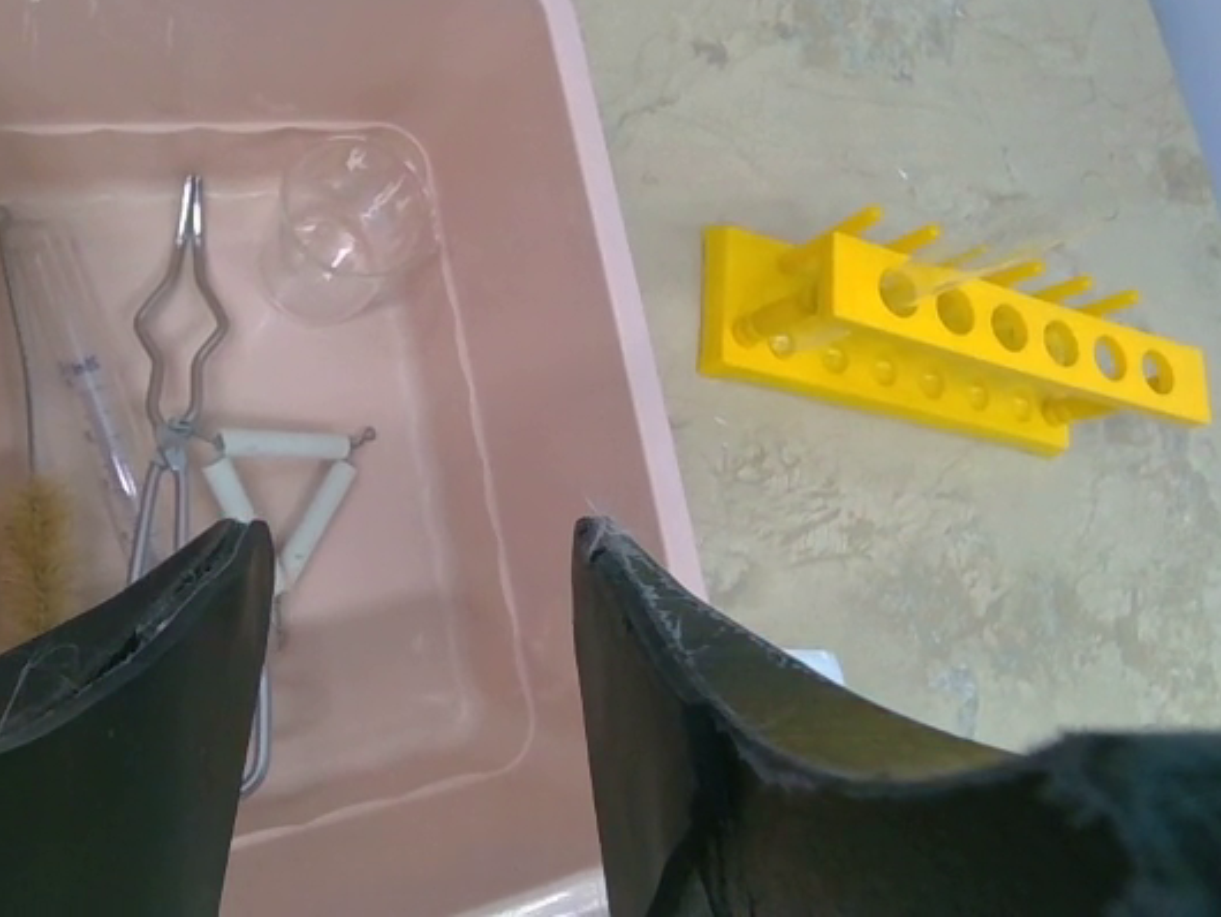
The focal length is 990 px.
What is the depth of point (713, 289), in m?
0.49
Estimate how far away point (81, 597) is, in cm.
33.2
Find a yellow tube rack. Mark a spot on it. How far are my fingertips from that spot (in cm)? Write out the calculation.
Where the fingertips would meet: pixel (418, 541), depth ≈ 14.8 cm
Yellow tube rack: pixel (846, 323), depth ≈ 40.5 cm
Ahead = object depth − fingertip depth = 40.5 − 14.8 = 25.7 cm
Right of the fingertips ≈ 16.2 cm
Down from the fingertips ≈ -4.5 cm
Distance = √(ahead² + right² + down²) = √(25.7² + 16.2² + (-4.5)²) = 30.7 cm
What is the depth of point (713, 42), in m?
0.54
